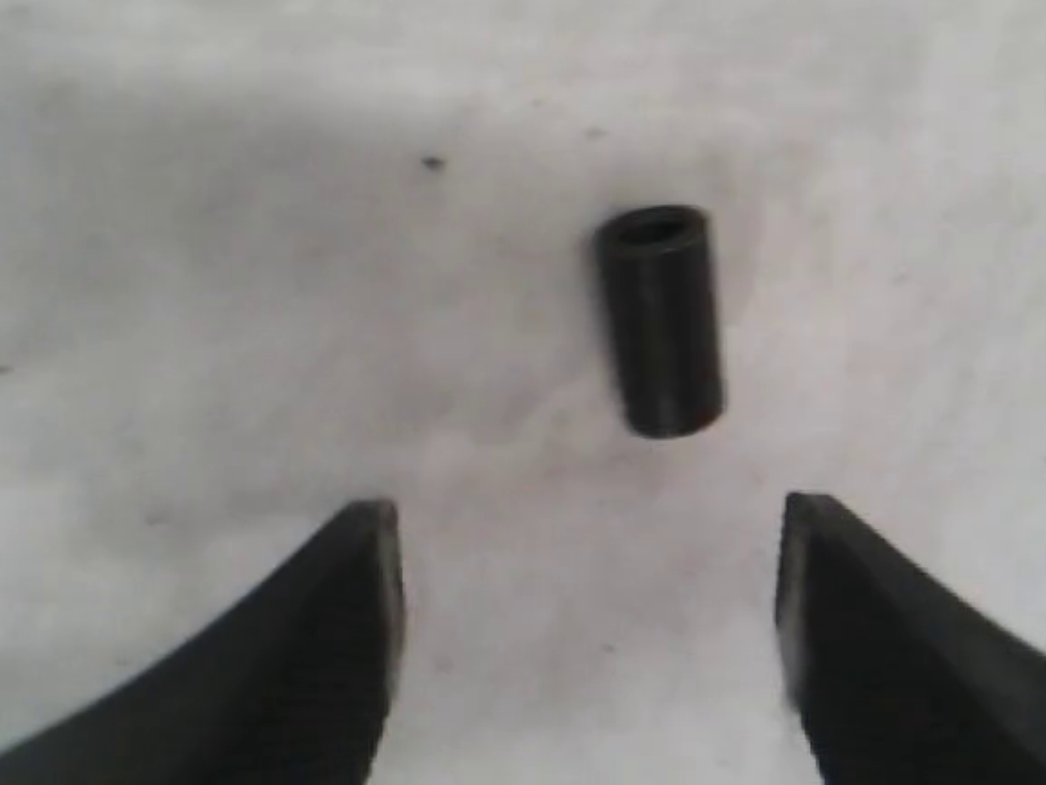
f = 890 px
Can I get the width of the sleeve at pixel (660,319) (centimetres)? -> I'd say 2 cm.
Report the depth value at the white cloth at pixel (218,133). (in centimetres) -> 11 cm.
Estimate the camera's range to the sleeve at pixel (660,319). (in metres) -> It's 0.13 m away.
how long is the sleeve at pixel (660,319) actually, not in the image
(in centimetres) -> Approximately 4 cm.
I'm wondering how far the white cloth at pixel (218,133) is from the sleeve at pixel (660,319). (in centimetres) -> 7 cm
